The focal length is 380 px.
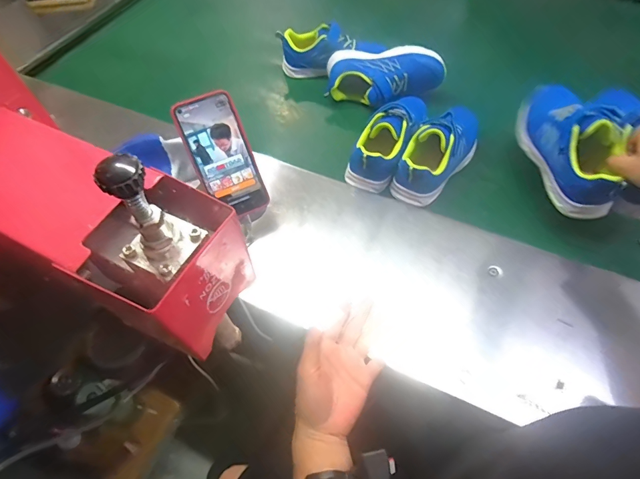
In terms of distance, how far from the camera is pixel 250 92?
789 millimetres

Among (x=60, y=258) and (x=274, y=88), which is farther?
(x=274, y=88)

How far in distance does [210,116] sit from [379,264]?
1.000ft

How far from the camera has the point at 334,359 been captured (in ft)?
1.43

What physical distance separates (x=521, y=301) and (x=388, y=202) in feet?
0.73

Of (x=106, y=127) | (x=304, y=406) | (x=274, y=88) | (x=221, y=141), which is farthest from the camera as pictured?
(x=274, y=88)

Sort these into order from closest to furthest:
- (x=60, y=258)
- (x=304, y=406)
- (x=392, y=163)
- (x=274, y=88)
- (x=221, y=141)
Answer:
1. (x=60, y=258)
2. (x=304, y=406)
3. (x=221, y=141)
4. (x=392, y=163)
5. (x=274, y=88)

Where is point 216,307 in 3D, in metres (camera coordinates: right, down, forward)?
(-0.065, 0.043, 0.240)

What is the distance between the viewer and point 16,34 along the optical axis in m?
1.30

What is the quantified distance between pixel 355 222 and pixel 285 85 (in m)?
0.38

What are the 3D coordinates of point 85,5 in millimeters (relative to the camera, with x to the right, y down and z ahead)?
(-582, -582, 950)

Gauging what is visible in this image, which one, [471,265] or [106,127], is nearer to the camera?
[471,265]

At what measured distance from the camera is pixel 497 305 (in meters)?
0.49

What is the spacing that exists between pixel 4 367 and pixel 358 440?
0.35 m

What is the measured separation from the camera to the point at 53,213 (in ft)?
0.71

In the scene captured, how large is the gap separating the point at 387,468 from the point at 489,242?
318 mm

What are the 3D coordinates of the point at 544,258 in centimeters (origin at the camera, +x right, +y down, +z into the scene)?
(30.1, 2.6, 51.3)

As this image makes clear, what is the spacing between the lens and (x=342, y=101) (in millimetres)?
728

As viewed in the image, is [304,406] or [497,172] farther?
[497,172]

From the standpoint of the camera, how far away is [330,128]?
2.275 feet

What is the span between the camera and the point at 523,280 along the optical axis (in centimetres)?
49.6

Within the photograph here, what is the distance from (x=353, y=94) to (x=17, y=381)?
25.58 inches

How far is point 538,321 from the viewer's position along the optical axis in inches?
18.40
